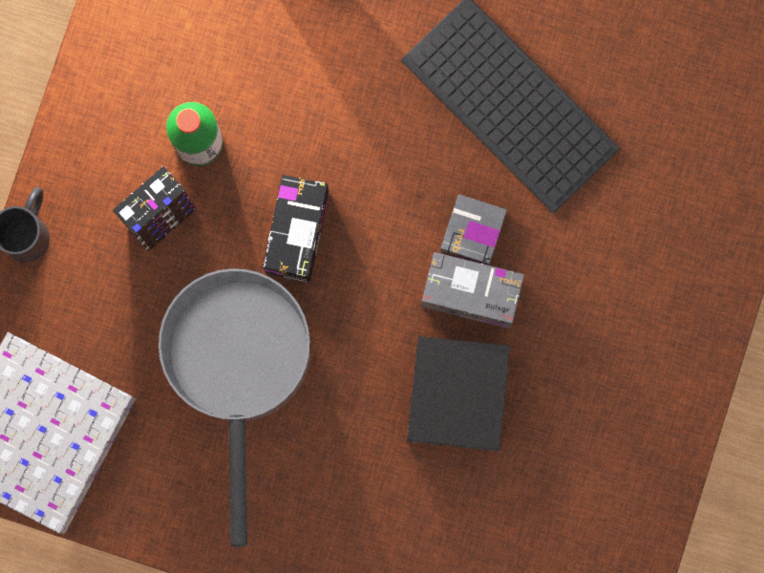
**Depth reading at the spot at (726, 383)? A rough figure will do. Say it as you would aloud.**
Three hundred twelve centimetres.

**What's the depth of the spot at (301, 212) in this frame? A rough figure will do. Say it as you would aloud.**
Three hundred seven centimetres.

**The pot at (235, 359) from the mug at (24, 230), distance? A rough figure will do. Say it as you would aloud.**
Thirty-four centimetres.

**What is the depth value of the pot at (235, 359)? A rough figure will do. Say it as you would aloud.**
Three hundred twelve centimetres.

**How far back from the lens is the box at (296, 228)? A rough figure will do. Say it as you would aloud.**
Three hundred seven centimetres.

